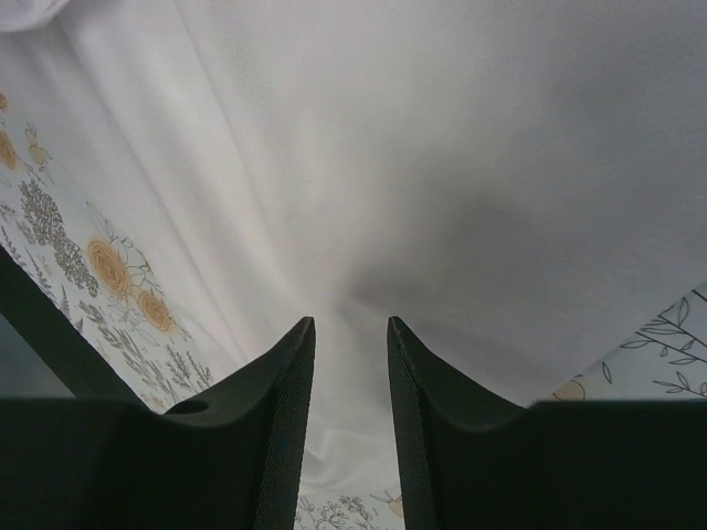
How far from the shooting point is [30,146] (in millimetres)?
252

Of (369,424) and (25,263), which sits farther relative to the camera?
(25,263)

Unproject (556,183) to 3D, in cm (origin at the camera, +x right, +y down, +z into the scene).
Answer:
(5.2, -2.2, 11.2)

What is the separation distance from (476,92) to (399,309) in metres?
0.078

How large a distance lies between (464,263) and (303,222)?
0.063 meters

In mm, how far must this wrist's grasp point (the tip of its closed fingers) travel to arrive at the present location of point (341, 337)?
33

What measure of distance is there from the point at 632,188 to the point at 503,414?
69 millimetres

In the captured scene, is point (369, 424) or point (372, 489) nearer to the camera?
point (369, 424)

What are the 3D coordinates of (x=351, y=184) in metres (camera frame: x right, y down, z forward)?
(-0.001, -0.028, 0.145)

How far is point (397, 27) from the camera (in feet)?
0.380

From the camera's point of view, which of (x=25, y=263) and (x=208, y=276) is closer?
(x=208, y=276)

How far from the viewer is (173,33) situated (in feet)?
0.517

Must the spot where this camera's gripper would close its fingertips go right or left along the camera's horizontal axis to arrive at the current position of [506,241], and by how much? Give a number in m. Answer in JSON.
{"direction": "right", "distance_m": 0.046}

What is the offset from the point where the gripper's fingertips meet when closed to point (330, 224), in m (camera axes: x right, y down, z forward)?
(-0.007, -0.036, 0.009)

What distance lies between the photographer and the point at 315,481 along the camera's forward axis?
0.803 feet

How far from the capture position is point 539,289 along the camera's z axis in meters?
0.127

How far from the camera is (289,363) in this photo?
10.0cm

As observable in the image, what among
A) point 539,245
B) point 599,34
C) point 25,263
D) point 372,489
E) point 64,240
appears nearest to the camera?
point 599,34

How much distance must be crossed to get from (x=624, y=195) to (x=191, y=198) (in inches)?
6.49

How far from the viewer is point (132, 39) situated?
6.70 inches

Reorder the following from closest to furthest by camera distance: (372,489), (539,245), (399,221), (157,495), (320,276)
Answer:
(157,495) < (539,245) < (399,221) < (320,276) < (372,489)

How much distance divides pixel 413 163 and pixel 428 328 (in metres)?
0.059

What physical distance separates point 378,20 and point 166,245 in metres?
0.155

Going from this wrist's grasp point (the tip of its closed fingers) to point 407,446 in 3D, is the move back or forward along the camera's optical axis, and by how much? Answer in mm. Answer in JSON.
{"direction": "back", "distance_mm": 59}

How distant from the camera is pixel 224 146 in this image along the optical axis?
169 mm

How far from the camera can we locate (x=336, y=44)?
127 millimetres

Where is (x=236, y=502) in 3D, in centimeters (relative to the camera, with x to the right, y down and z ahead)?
(-1.6, 3.3, 6.0)
